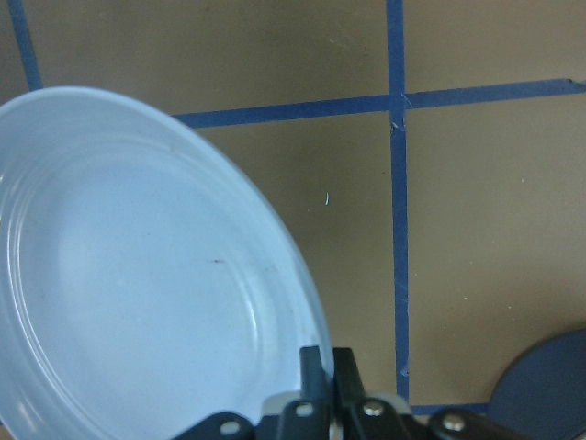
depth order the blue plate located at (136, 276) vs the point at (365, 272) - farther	point at (365, 272)
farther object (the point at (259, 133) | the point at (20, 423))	point at (259, 133)
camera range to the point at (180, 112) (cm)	28.5
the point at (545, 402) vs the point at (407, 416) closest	point at (407, 416)
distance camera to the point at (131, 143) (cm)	15.7
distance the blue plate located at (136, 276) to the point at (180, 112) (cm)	14.1
